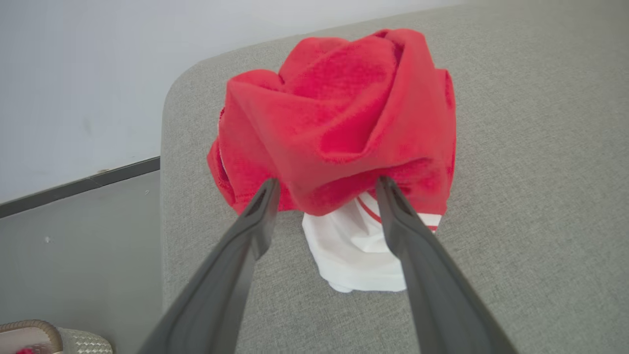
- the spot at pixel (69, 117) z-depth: 489 mm.
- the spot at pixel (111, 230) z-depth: 515 mm.
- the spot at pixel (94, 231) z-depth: 515 mm.
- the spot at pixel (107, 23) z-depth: 358 mm.
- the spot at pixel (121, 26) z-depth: 367 mm.
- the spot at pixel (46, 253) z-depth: 495 mm.
